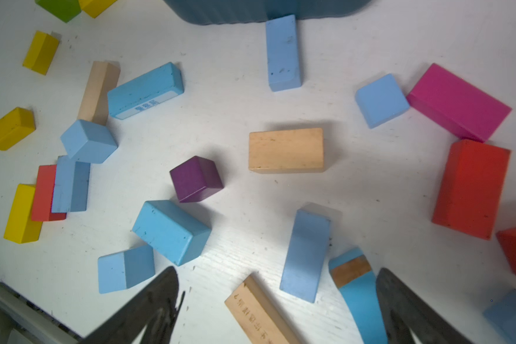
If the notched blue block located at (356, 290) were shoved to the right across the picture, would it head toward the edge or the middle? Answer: The edge
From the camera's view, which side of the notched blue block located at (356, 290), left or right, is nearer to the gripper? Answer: Left
